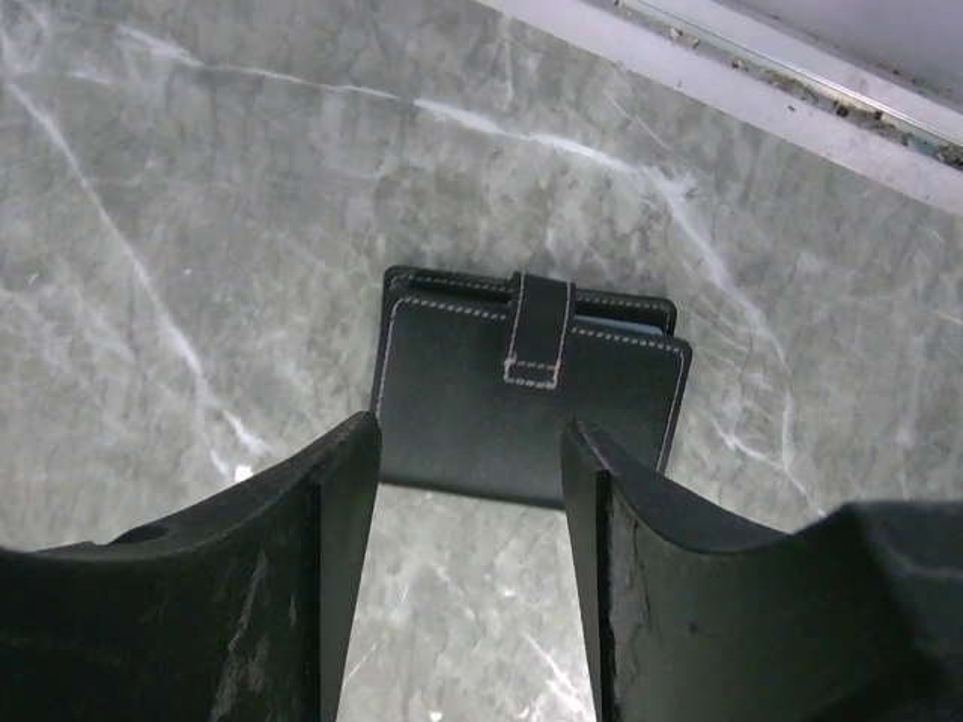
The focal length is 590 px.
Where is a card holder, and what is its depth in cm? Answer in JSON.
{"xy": [489, 361], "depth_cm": 20.1}
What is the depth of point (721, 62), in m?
0.21
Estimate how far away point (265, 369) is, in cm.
22.4
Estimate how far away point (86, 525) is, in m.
0.23
